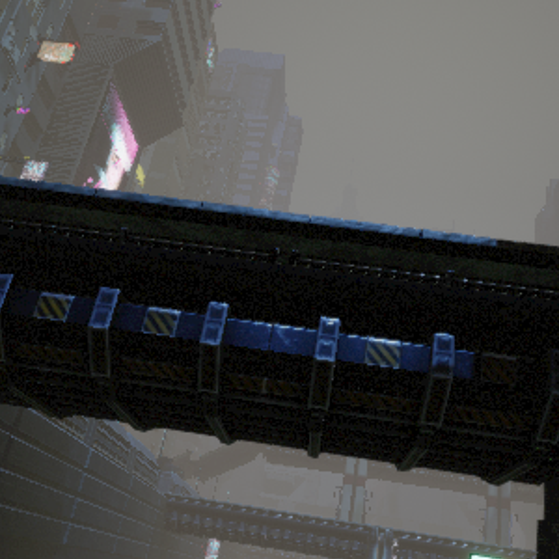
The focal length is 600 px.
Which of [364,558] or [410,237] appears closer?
[410,237]

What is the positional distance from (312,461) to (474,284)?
55.6 meters

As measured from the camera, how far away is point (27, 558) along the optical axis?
18.8 metres

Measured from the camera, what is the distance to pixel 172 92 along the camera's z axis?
174 feet

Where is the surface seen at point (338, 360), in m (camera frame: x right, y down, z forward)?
(0.69, 0.98, 6.85)

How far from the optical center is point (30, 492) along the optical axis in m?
18.2

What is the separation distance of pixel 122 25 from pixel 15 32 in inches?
533

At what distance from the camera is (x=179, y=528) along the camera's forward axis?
112ft

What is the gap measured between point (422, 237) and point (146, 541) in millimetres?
30132

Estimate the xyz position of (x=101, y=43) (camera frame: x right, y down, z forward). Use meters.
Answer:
(-13.63, -17.78, 48.91)

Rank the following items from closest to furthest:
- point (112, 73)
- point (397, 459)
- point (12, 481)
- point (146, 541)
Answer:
1. point (397, 459)
2. point (12, 481)
3. point (146, 541)
4. point (112, 73)

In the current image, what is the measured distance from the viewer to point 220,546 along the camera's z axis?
187 ft

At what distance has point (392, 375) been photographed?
6981 mm

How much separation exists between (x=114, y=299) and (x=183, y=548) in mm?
38562

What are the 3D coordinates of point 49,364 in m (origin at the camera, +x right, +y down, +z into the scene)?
(-2.87, 1.11, 7.51)

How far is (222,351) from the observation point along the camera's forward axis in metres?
7.05

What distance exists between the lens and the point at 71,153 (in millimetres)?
43743

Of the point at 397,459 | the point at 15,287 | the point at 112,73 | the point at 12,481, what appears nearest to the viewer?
the point at 15,287

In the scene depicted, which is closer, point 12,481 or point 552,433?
point 552,433

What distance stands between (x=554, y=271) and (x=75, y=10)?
48.9 metres

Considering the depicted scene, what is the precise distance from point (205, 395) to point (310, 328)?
150 cm

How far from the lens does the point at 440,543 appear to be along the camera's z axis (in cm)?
3261
